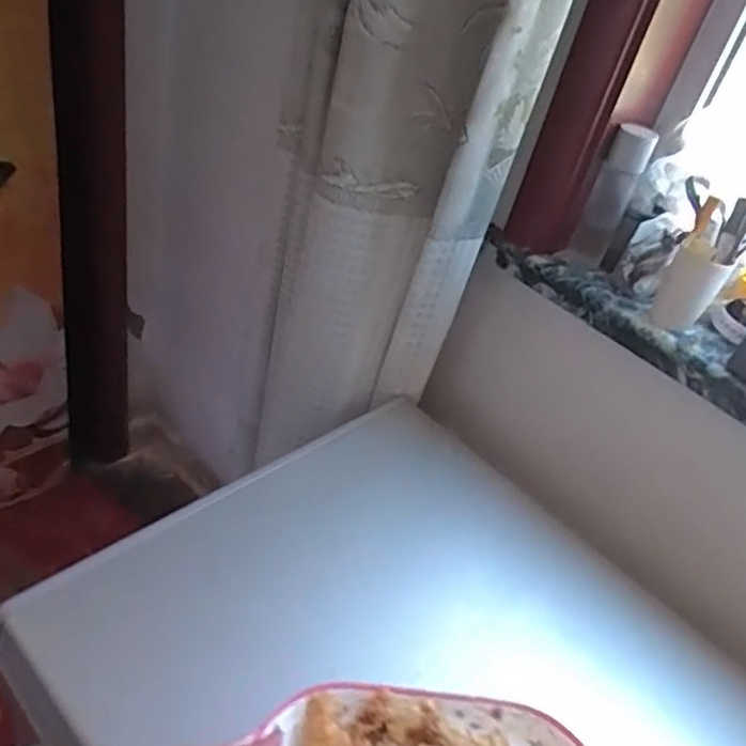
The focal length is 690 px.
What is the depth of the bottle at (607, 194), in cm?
84.5
